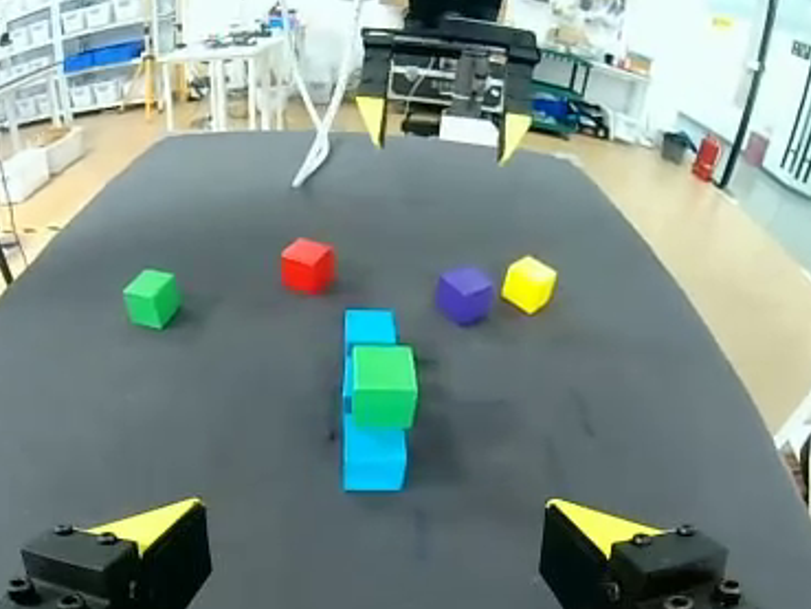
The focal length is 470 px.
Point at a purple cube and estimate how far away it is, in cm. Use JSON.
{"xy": [462, 289], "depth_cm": 33.1}
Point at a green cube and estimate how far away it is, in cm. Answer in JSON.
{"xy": [385, 370], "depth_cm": 22.2}
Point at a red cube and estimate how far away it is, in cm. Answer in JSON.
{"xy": [306, 262], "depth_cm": 34.1}
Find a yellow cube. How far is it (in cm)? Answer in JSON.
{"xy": [532, 282], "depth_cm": 35.2}
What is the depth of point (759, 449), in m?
0.271
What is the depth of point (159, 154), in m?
0.579
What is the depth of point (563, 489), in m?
0.245
